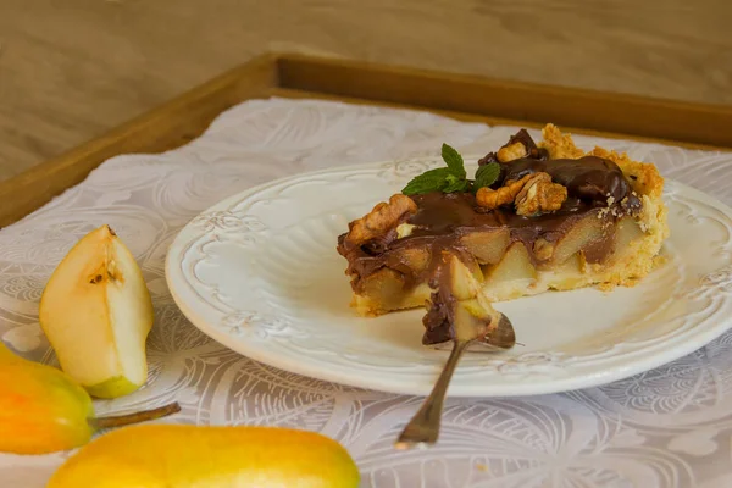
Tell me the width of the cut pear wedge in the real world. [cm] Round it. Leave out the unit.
4
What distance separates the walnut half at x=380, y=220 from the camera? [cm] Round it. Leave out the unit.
57
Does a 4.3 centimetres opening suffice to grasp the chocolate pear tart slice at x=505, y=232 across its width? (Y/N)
N
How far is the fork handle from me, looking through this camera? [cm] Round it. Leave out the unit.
47
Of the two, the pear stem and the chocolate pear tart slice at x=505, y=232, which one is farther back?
chocolate pear tart slice
